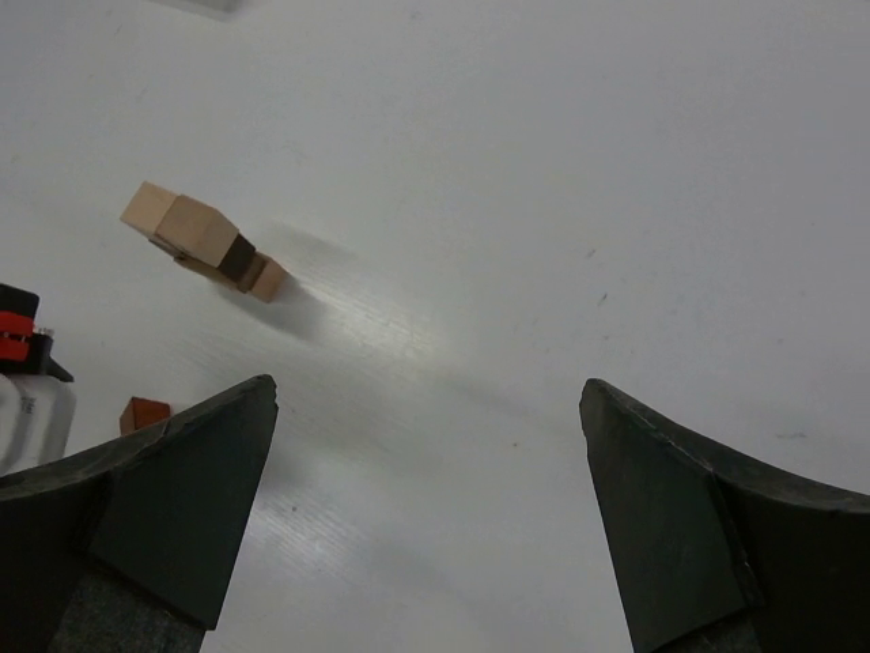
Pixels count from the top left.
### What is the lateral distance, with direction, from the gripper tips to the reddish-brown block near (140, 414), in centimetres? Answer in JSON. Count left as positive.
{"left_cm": 21.1}

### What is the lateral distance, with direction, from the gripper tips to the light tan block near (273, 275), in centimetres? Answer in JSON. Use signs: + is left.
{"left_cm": 12.9}

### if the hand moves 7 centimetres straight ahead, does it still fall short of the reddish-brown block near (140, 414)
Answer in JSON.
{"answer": true}

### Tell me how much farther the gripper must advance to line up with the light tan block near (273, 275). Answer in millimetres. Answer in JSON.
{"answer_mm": 209}

